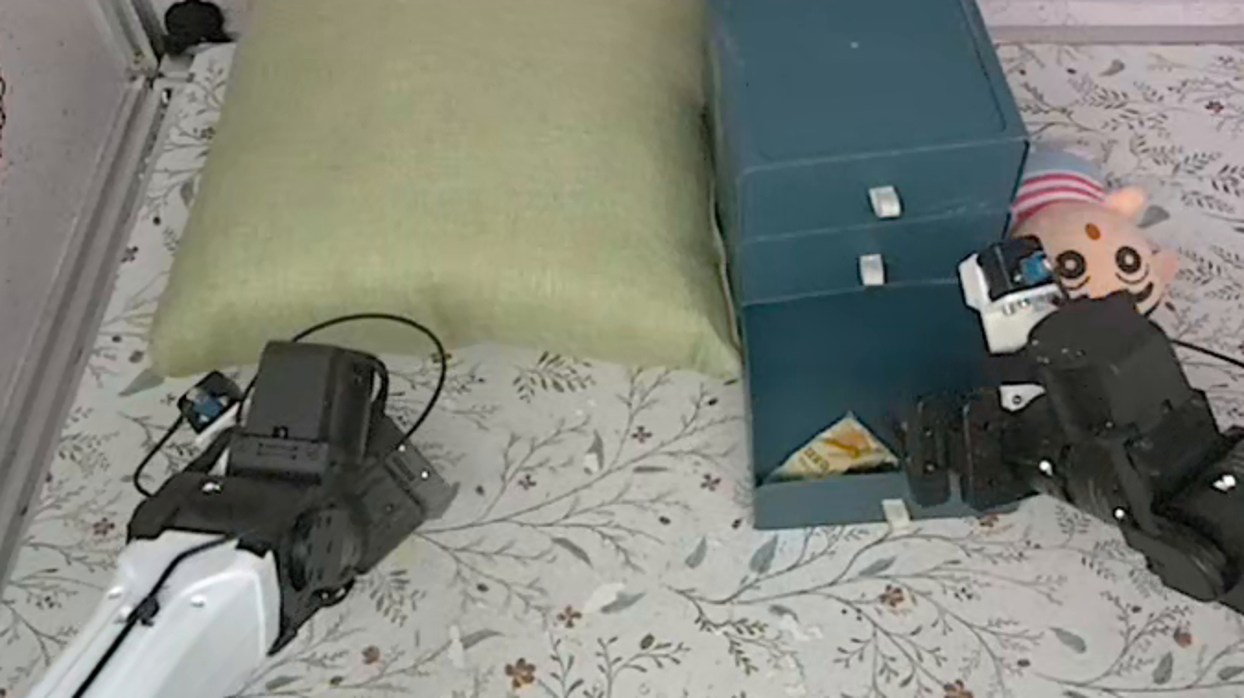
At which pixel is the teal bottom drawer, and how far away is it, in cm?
(870, 356), 95.3 cm
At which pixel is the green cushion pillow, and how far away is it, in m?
(535, 170), 0.988 m
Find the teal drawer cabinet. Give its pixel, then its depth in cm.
(867, 111), 89.4 cm
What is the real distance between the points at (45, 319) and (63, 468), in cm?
18.4
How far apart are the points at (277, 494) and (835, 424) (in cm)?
44.4
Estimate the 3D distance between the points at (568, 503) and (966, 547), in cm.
27.6
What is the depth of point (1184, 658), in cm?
88.7
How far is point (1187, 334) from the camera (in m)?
1.045
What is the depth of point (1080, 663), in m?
0.883
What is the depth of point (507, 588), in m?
0.916
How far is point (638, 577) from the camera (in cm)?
92.4
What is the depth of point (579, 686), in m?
0.874
